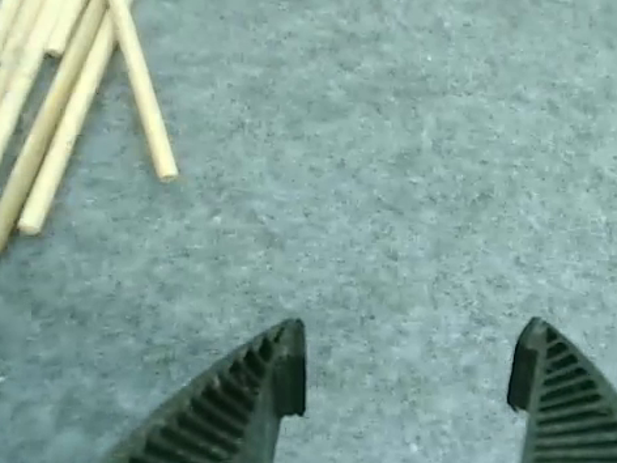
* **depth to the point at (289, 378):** 11.5 cm
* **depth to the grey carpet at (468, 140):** 19.5 cm
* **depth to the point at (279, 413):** 11.3 cm
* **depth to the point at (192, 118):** 18.4 cm
